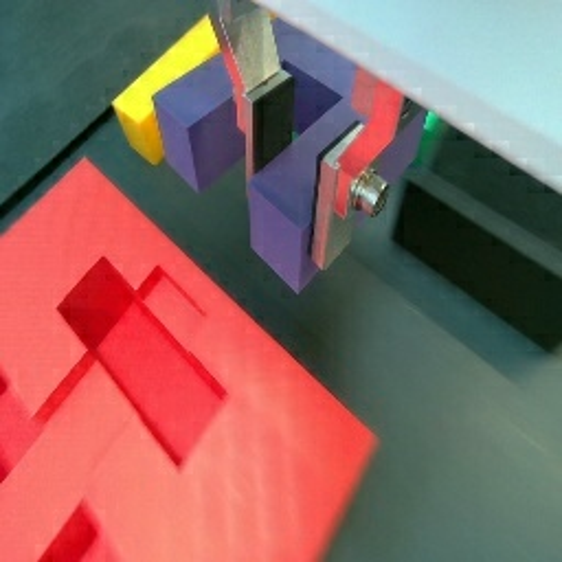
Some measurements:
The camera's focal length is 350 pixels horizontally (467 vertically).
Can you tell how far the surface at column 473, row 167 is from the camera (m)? Roughly 0.258 m.
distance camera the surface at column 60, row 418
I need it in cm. It's about 17.8 cm away.
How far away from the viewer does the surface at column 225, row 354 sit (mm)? Somewhere near 175 mm.
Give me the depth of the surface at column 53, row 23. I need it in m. Its depth is about 0.303 m.
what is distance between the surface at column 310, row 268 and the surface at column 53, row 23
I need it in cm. About 30.9 cm.
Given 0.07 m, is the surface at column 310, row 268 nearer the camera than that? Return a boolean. False
